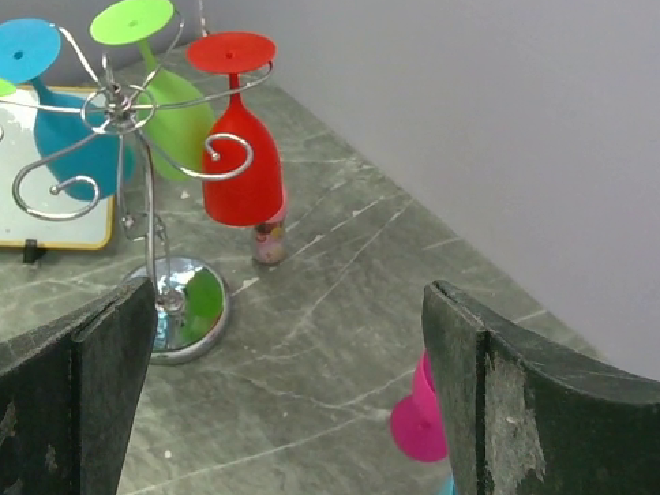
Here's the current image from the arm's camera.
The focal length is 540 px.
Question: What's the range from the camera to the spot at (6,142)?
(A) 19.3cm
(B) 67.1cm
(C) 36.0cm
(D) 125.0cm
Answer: B

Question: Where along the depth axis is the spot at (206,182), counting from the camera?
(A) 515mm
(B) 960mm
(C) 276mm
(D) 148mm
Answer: A

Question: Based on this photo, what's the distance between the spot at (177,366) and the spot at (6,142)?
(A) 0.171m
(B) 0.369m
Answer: B

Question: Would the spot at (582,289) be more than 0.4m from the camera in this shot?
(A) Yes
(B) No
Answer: A

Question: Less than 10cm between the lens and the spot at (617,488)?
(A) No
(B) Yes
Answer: B

